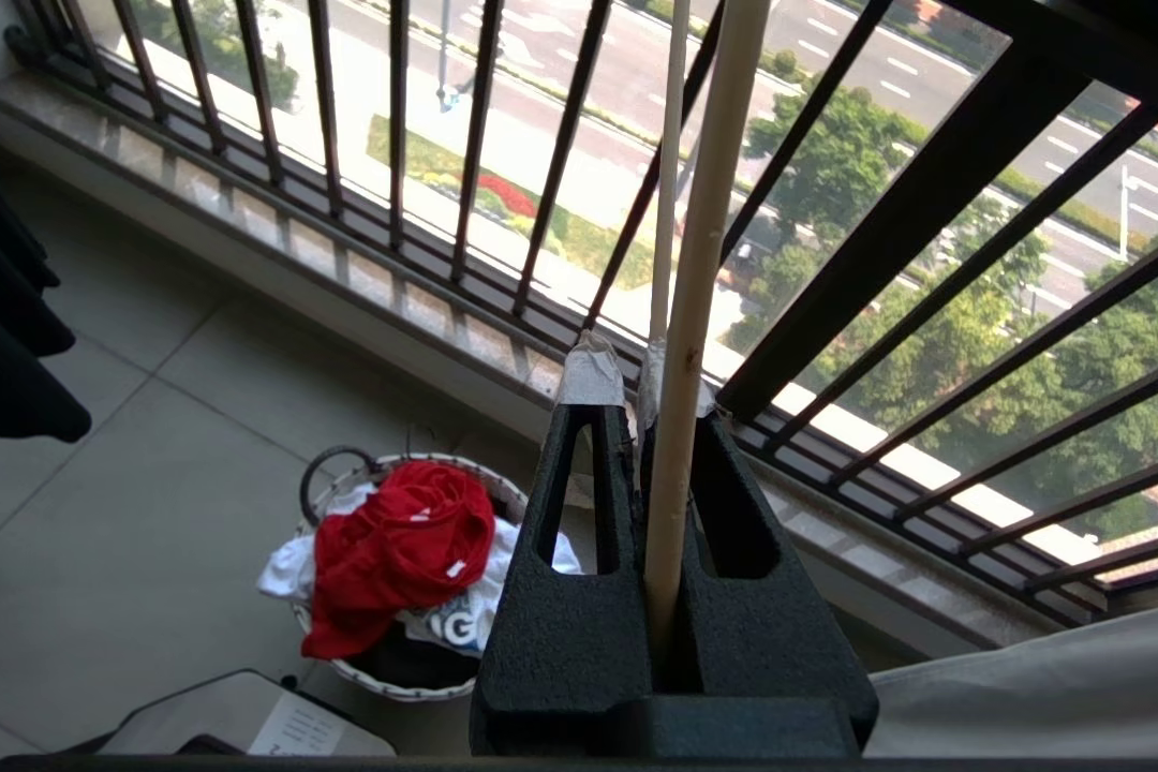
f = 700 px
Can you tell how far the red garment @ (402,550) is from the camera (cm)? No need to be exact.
92cm
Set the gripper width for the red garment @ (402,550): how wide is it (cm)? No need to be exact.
15cm
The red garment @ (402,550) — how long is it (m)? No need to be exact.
0.29m
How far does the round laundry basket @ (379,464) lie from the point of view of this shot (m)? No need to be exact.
1.06m
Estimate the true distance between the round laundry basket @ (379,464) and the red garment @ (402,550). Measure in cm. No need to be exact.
19cm
